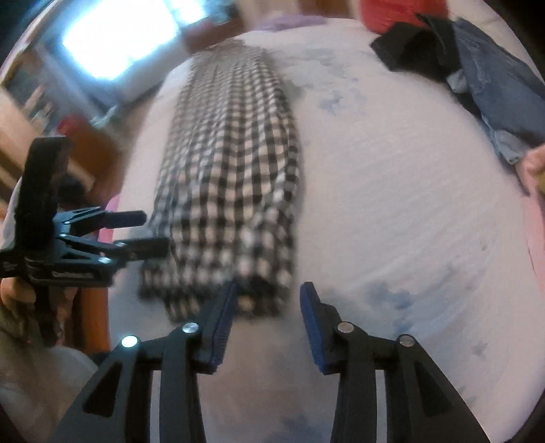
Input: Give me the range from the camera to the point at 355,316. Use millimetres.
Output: Maybe 133 millimetres.
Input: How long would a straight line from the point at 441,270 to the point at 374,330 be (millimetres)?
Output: About 75 millimetres apart.
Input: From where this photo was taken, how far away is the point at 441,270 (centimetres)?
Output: 12.4 centimetres.
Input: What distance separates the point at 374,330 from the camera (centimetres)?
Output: 12.4 centimetres from the camera.
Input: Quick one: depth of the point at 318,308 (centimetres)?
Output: I'd estimate 9.2 centimetres.
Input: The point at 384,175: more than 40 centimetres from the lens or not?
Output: No
